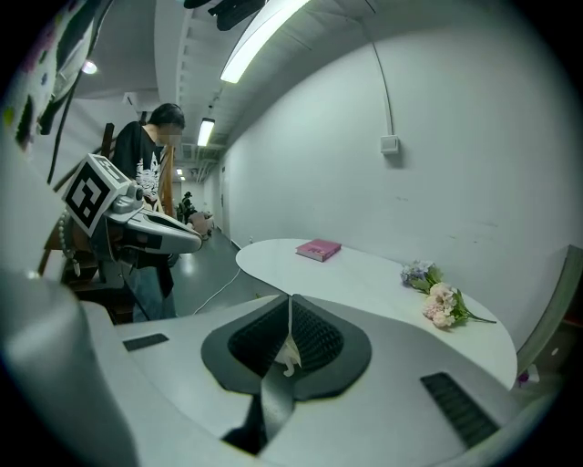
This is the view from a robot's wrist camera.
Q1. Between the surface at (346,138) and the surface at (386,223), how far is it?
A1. Roughly 55.2 centimeters in a straight line.

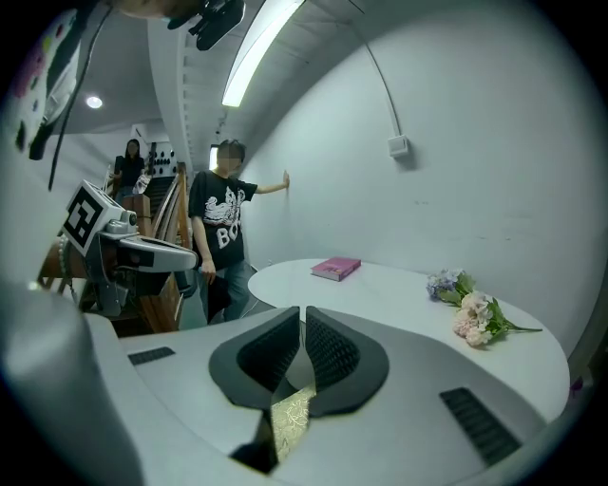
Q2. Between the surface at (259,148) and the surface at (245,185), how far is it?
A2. Roughly 122.9 centimeters in a straight line.

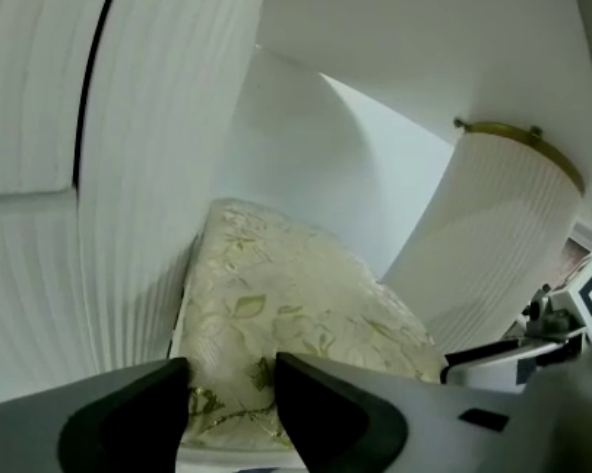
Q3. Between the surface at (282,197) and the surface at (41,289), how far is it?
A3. Roughly 57.0 centimeters in a straight line.

